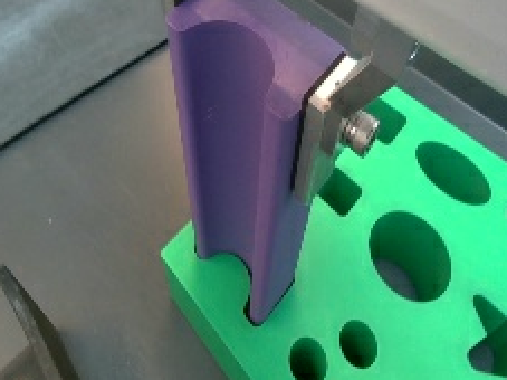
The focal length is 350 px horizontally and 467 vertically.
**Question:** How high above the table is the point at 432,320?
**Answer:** 5.1cm

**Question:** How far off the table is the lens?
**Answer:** 24.5cm

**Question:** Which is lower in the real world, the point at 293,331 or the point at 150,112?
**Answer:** The point at 150,112

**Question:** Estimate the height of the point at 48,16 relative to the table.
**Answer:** 5.0cm

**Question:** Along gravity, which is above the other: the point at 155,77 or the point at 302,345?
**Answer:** The point at 302,345

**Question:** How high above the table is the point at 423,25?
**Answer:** 20.5cm

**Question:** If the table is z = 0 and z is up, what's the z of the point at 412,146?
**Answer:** 5.1cm

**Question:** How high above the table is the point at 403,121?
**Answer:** 4.7cm

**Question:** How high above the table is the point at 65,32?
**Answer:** 3.8cm

